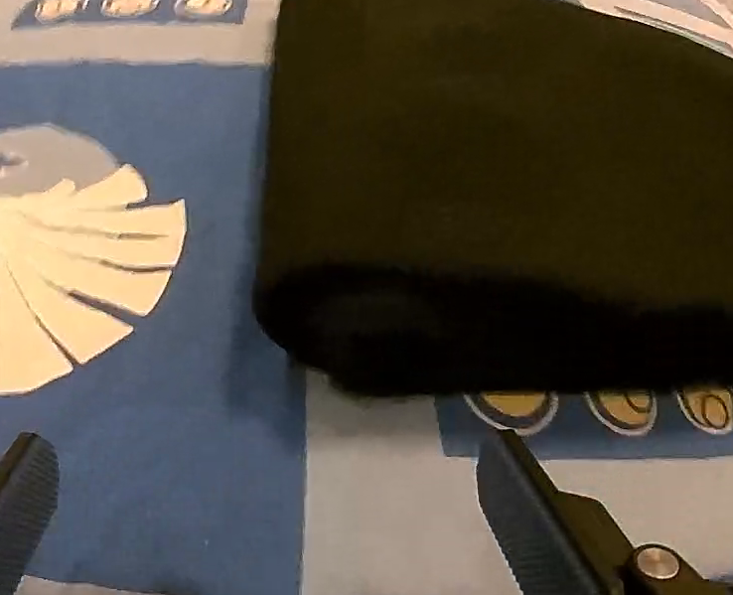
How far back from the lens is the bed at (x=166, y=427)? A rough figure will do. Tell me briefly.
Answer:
Around 6 inches.
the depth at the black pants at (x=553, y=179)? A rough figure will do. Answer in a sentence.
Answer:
I'd say 8 inches.
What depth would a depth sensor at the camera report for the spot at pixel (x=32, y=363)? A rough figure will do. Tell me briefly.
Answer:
About 6 inches.
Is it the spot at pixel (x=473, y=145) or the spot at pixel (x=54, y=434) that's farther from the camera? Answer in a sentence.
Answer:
The spot at pixel (x=473, y=145) is further.
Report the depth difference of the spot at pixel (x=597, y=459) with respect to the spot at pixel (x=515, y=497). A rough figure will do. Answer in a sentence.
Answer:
The gap is 3 inches.
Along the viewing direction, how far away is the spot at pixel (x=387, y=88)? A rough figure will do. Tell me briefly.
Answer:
8 inches, roughly.
